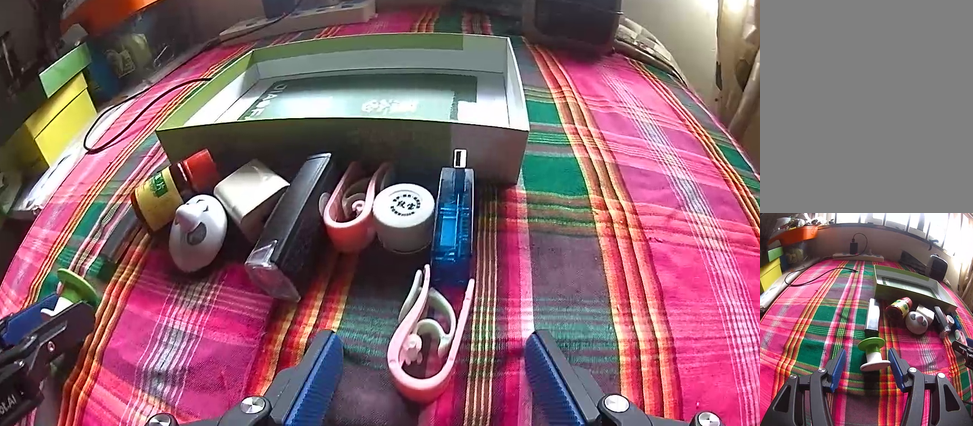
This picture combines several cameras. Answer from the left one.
In terms of distance to the camera, which is greater: the pink clip at [428, 350] or the blue case at [454, 221]?

The blue case

For the white round tin at [403, 216] and the open green box at [344, 133], which is farther from the camera?

The open green box

What is the distance between the camera and the white round toy at [197, 232]?

14 cm

Depth estimate for the red-capped jar at [166, 188], please.

14 cm

Planning a pinch grasp: is the blue case at [454, 221] narrower than the 4 cm finger gap? Reply YES or NO.

YES

